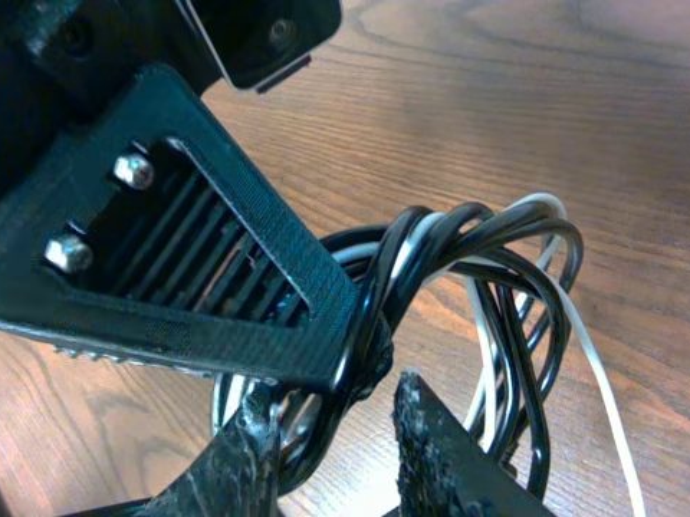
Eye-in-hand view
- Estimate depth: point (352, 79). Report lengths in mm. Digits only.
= 428
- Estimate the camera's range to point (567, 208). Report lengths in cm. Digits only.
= 29.6
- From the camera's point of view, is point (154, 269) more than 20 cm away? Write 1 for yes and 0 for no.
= 0
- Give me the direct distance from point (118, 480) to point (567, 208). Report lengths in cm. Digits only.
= 44.9
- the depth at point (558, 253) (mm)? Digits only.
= 289
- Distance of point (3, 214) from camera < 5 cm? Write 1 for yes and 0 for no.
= 0
